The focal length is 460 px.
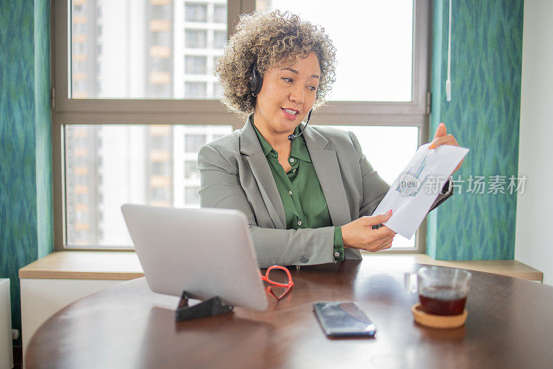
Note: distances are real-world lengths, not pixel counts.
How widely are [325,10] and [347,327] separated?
211 cm

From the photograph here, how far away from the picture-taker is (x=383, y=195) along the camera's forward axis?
1.69 metres

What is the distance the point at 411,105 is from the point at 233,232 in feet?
6.51

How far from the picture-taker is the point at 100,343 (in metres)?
0.82

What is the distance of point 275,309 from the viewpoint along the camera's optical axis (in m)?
0.96

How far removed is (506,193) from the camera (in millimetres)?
2420

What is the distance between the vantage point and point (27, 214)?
7.75ft

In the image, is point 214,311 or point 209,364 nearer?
point 209,364

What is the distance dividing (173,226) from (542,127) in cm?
199

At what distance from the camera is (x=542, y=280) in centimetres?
215

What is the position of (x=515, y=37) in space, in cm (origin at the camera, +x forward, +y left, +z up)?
(235, -122, 75)

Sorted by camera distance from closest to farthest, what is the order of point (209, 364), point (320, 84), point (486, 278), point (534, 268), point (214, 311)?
point (209, 364), point (214, 311), point (486, 278), point (320, 84), point (534, 268)

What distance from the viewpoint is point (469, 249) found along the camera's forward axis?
2432mm

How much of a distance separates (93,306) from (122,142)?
1713mm

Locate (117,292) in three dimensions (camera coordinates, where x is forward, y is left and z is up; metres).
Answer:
(1.10, 0.38, -0.26)

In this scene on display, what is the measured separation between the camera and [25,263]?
2.37 m

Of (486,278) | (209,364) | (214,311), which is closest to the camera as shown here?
(209,364)

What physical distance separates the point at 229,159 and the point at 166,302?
65 centimetres

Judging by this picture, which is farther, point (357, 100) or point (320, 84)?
point (357, 100)

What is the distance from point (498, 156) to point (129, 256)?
2013mm

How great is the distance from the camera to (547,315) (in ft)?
3.08

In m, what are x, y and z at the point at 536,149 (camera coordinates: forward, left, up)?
(2.24, -1.26, 0.17)

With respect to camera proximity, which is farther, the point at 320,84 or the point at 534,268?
the point at 534,268
